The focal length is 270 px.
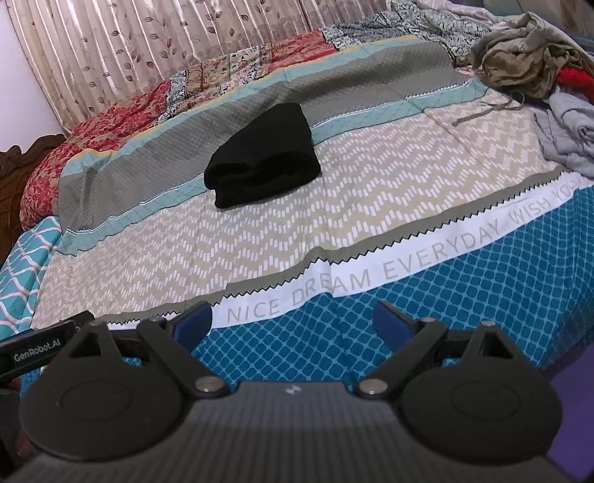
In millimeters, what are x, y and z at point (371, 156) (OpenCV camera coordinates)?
(121, -126, 405)

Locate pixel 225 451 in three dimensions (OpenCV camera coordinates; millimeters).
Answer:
(-12, 37, 37)

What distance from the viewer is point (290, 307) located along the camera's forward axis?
11.03 inches

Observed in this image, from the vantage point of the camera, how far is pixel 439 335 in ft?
0.249

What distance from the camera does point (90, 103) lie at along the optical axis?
113.2 cm

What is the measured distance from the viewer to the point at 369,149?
42.0cm

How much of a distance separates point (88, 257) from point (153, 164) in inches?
13.07

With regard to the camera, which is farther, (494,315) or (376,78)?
(376,78)

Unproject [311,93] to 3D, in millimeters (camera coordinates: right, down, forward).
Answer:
(47, -371, 640)

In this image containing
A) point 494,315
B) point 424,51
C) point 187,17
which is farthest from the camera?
point 187,17

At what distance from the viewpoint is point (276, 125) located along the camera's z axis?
1.575 ft

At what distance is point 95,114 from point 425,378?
70.90 inches

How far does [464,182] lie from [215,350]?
35.3cm

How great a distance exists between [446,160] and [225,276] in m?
0.344

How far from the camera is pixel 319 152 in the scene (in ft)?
1.579

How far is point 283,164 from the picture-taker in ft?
1.368

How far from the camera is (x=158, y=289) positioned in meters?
0.384

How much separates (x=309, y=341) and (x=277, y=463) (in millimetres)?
210

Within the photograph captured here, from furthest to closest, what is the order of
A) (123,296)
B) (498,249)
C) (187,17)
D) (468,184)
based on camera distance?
(187,17), (123,296), (468,184), (498,249)

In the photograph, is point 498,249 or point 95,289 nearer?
point 498,249

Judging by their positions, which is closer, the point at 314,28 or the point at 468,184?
the point at 468,184

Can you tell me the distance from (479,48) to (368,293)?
2.082 feet

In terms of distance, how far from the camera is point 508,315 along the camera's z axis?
0.177 meters
